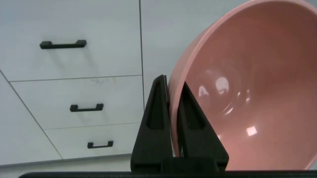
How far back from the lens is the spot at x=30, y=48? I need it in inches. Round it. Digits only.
16
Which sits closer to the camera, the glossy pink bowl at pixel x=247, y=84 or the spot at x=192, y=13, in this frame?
glossy pink bowl at pixel x=247, y=84
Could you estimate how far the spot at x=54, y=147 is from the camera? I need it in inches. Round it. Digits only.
27
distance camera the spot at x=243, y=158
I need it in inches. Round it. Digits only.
6
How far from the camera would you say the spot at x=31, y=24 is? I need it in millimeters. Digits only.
375
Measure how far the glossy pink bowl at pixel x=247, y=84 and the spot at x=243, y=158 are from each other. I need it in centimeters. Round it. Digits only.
7
